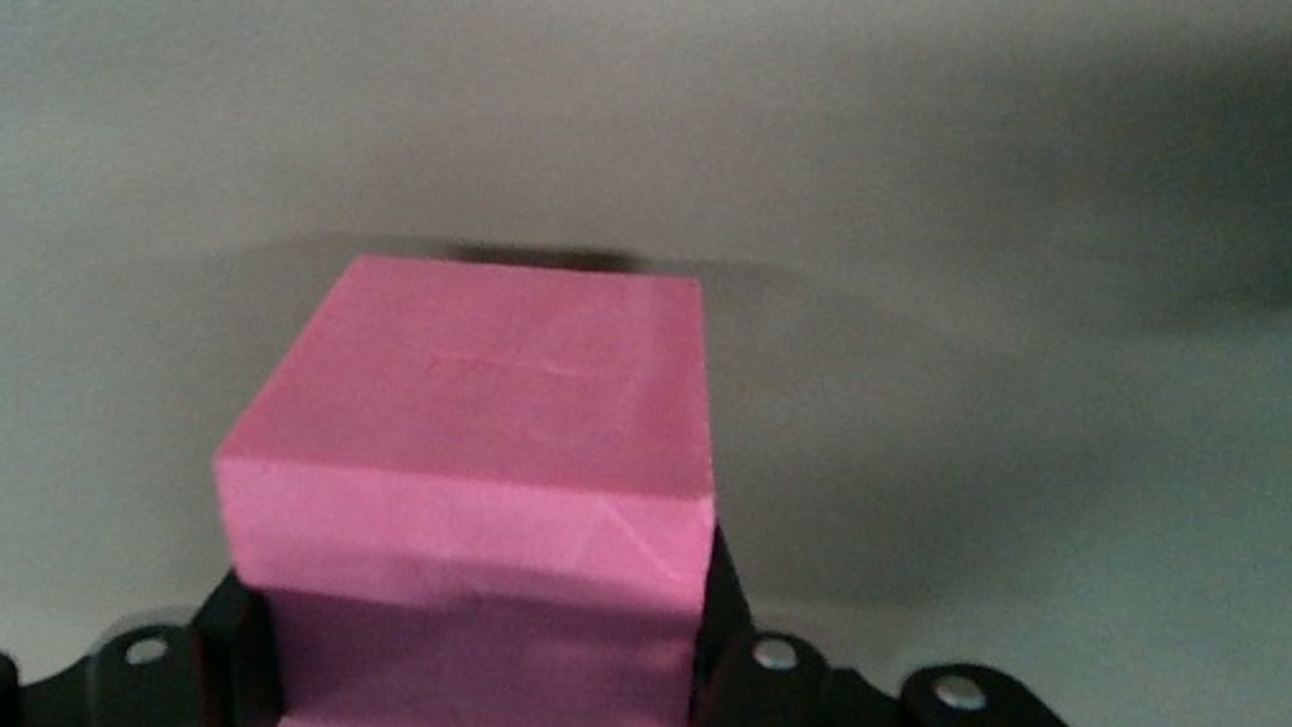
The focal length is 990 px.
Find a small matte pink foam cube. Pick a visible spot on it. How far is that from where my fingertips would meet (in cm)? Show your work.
Where the fingertips would meet: pixel (493, 592), depth ≈ 16.4 cm
Small matte pink foam cube: pixel (464, 474), depth ≈ 11.3 cm
Forward = object depth − fingertip depth = 11.3 − 16.4 = -5.1 cm
Right of the fingertips ≈ 0.0 cm
Down from the fingertips ≈ -3.3 cm
Distance = √(forward² + right² + down²) = √((-5.1)² + 0.0² + (-3.3)²) = 6.1 cm
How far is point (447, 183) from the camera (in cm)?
18.4
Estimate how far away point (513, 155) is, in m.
0.181
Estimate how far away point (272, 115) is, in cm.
18.0
